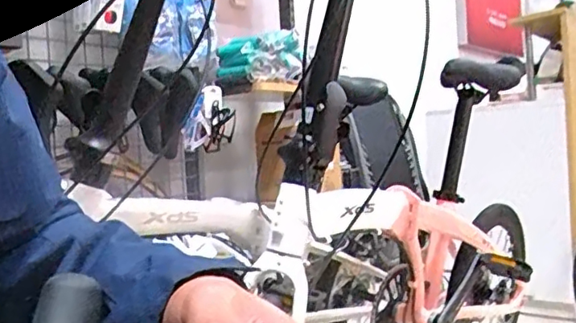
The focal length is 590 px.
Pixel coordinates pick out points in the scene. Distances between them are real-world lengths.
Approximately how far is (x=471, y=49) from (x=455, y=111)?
1.718 meters

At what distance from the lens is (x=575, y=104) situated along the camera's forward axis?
1785 mm

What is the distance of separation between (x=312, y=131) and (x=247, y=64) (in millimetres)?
994

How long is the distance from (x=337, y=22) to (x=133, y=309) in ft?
1.734

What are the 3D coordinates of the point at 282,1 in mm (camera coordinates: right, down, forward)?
(-18, -564, 2062)

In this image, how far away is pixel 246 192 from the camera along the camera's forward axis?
2.314 meters

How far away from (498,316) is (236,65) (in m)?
0.981

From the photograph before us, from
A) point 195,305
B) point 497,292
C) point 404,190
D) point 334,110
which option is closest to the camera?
point 195,305

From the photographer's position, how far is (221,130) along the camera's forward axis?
174.4cm

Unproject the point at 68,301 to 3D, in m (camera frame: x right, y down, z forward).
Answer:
(-0.118, 0.076, 0.317)

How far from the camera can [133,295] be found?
1.108 feet

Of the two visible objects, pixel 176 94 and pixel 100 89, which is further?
pixel 176 94

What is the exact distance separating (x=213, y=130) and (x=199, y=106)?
81mm

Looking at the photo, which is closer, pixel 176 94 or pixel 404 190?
pixel 404 190

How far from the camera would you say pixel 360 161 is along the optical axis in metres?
2.525

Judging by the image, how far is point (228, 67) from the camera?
1.723 metres

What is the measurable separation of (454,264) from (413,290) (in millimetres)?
235

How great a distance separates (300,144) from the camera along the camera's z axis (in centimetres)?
76.6

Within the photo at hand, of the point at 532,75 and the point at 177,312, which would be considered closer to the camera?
the point at 177,312

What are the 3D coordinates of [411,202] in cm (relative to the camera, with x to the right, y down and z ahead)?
(22.0, 7.4, 104.7)

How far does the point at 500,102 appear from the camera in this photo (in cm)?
187.4

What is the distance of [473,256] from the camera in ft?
4.135

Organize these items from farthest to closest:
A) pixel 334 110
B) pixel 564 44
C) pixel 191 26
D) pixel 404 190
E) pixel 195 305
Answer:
1. pixel 564 44
2. pixel 191 26
3. pixel 404 190
4. pixel 334 110
5. pixel 195 305
